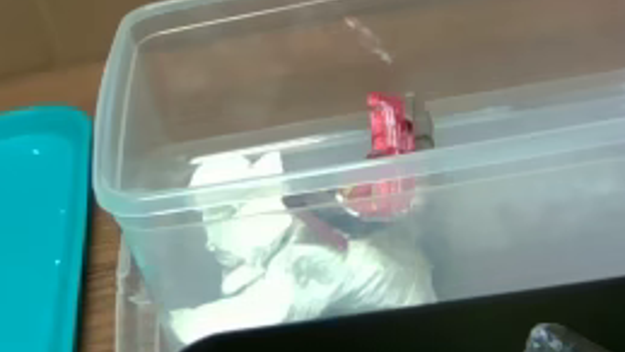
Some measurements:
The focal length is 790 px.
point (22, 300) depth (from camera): 38.2 centimetres
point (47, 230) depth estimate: 42.8 centimetres
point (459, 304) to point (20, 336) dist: 19.9 centimetres
